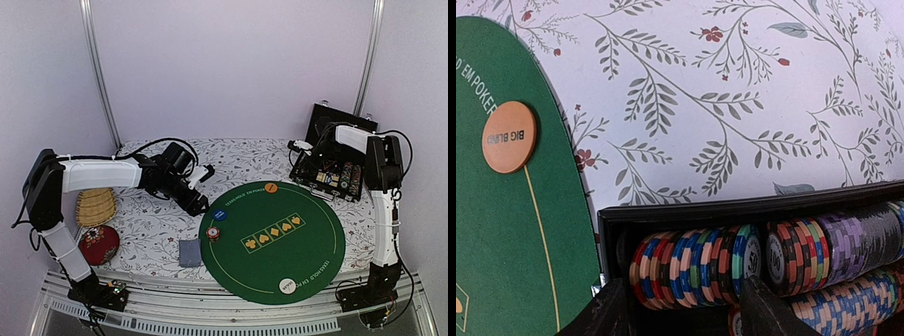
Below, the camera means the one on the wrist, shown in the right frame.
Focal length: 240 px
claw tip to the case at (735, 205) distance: 4.3 cm
